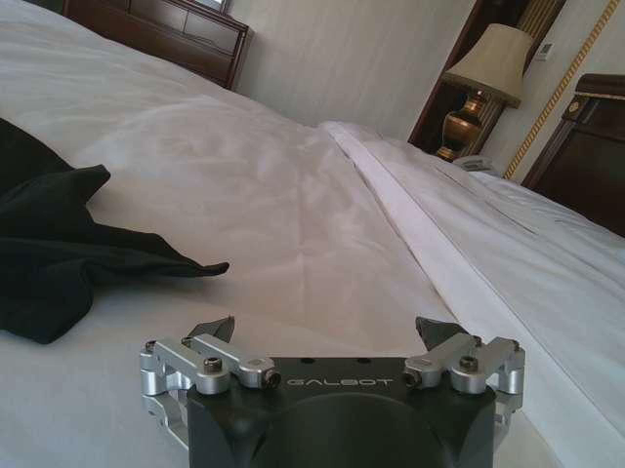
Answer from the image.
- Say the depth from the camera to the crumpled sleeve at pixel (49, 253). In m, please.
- ~0.226m.
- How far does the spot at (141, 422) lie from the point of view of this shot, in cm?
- ~16.6cm.
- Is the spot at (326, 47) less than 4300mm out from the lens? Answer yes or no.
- Yes.
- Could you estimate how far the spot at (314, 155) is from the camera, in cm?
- ~81.7cm.
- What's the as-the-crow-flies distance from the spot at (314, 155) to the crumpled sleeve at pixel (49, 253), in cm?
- ~64.2cm.
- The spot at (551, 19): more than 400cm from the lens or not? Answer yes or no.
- No.
